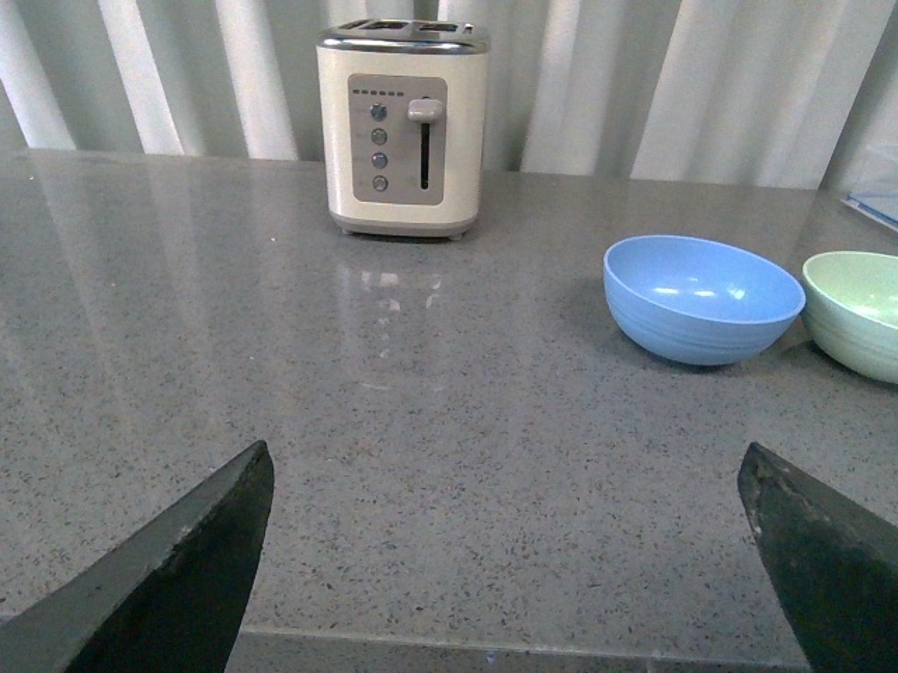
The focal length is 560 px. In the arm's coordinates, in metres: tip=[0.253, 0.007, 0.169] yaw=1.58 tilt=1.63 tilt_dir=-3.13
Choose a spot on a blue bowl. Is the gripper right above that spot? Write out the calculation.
Blue bowl: at (696, 300)
Spot straight below the gripper: below the image
Gap right in the image ~ 0.191 m
Gap up in the image ~ 0.327 m
Image right, in the arm's axes = (cos(yaw), sin(yaw)) = (cos(1.58), sin(1.58)) = (-0.009, 1.000)
Image up, in the arm's axes = (-sin(yaw), cos(yaw)) = (-1.000, -0.009)
Move = gap right * image right + gap up * image up = 0.191 * (-0.009, 1.000) + 0.327 * (-1.000, -0.009) = (-0.329, 0.188) m
Target = tip + move = (0.253, 0.007) + (-0.329, 0.188) = (-0.076, 0.195) m
Distance to move = sqrt((-0.329)**2 + 0.188**2) = 0.379 m
Lined up (within 0.02 m)? 0.379 >= 0.02, so no
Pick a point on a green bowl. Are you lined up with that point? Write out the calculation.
Green bowl: at (849, 316)
Spot straight below the gripper: below the image
Gap right in the image ~ 0.255 m
Gap up in the image ~ 0.249 m
Image right, in the arm's axes = (cos(yaw), sin(yaw)) = (cos(1.58), sin(1.58)) = (-0.009, 1.000)
Image up, in the arm's axes = (-sin(yaw), cos(yaw)) = (-1.000, -0.009)
Move = gap right * image right + gap up * image up = 0.255 * (-0.009, 1.000) + 0.249 * (-1.000, -0.009) = (-0.251, 0.253) m
Target = tip + move = (0.253, 0.007) + (-0.251, 0.253) = (0.002, 0.260) m
Distance to move = sqrt((-0.251)**2 + 0.253**2) = 0.356 m
Lined up (within 0.02 m)? 0.356 >= 0.02, so no
